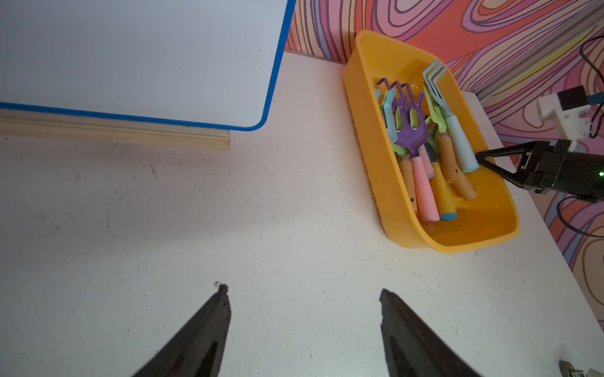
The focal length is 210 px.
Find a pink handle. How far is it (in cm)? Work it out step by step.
Location: (426, 203)
Edge pixels: (413, 157), (431, 221)
Size in the image = √((431 - 413)² + (221 - 157)²) = 66 px
Actual size ≈ 10.4 cm
Distance from the camera = focal length × actual size / size in the image = 210 × 10.4 / 66 = 33.1 cm
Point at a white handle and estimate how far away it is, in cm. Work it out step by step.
Location: (462, 147)
Edge pixels: (450, 116), (471, 171)
Size in the image = √((471 - 450)² + (171 - 116)²) = 59 px
Actual size ≈ 10.7 cm
Distance from the camera = focal length × actual size / size in the image = 210 × 10.7 / 59 = 38.1 cm
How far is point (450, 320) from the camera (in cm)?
30.0
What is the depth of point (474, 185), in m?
0.392
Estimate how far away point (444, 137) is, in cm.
40.7
